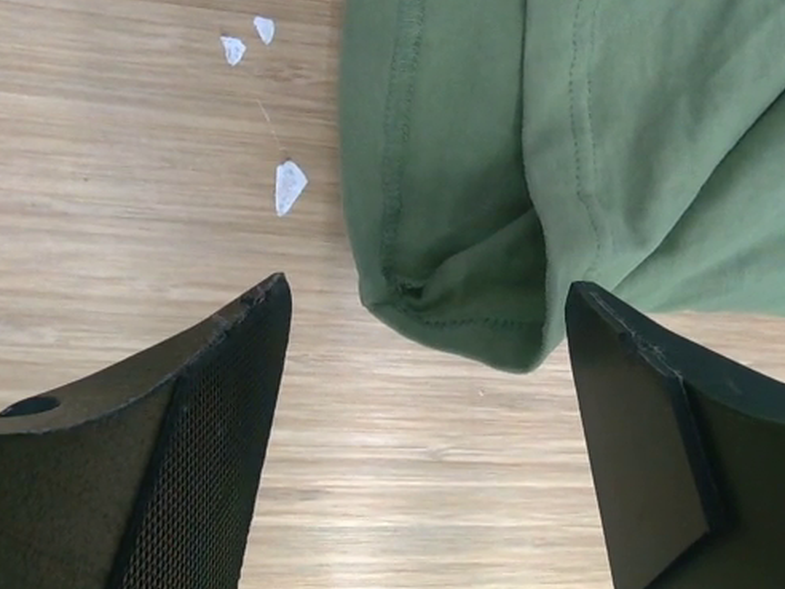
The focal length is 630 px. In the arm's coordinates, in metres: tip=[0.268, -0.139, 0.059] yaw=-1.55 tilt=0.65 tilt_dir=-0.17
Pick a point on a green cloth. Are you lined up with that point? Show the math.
Green cloth: pixel (648, 64)
Where the gripper would land, going straight down: (411, 242)
Gap right in the image ≈ 0.074 m
Gap up in the image ≈ 0.054 m
Image right, in the arm's axes = (cos(yaw), sin(yaw)) = (cos(-1.55), sin(-1.55)) = (0.021, -1.000)
Image up, in the arm's axes = (-sin(yaw), cos(yaw)) = (1.000, 0.021)
Move = gap right * image right + gap up * image up = 0.074 * (0.021, -1.000) + 0.054 * (1.000, 0.021) = (0.056, -0.073) m
Target = tip + move = (0.268, -0.139) + (0.056, -0.073) = (0.324, -0.212) m
Length of the move = sqrt(0.056^2 + (-0.073)^2) = 0.092 m
Lined up (within 0.02 m)? 0.092 >= 0.02, so no
